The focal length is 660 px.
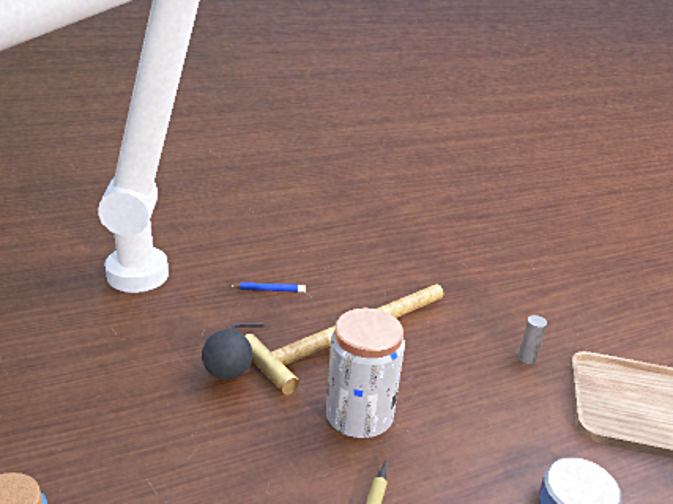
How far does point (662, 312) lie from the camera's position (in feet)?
3.56

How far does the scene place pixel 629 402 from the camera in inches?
34.87

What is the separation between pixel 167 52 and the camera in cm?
87.6

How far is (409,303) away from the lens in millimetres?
1023

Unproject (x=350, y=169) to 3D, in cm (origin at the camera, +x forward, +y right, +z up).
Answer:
(150.6, 3.2, 18.6)

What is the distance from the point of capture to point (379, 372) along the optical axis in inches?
29.39

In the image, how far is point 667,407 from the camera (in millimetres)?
882

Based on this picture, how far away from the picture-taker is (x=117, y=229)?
987mm

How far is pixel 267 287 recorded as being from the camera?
1061 mm

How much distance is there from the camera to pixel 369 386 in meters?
0.76

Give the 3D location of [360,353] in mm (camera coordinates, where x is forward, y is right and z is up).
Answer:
(736, 27, -114)

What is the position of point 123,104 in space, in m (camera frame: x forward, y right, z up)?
(1.766, -0.556, 0.384)

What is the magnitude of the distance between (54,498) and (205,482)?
15.9 centimetres
